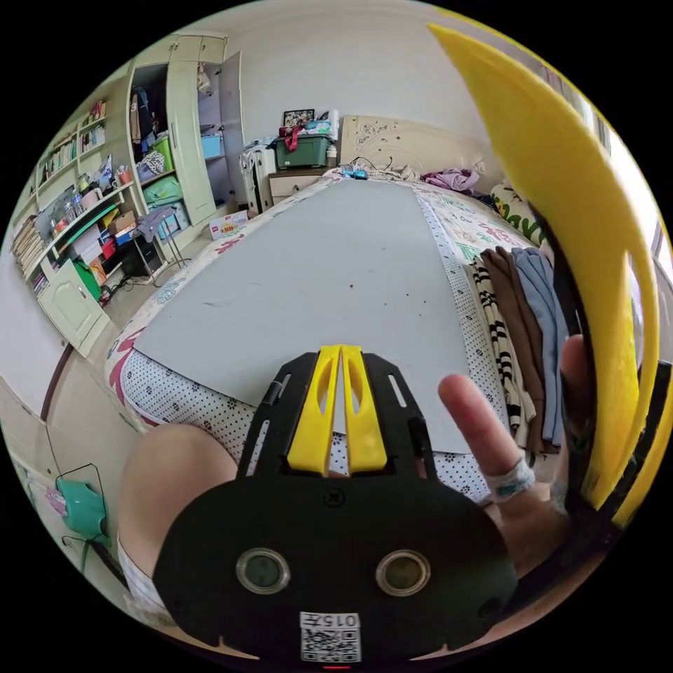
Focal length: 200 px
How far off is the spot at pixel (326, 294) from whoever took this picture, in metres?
0.332 m.

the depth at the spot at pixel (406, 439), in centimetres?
6.7 cm.

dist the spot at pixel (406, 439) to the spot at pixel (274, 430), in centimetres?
5.1 cm.

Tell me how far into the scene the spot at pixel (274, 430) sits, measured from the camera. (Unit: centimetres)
7.0 cm.

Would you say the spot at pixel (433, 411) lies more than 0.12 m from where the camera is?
Yes.

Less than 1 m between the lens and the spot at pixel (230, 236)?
Yes.

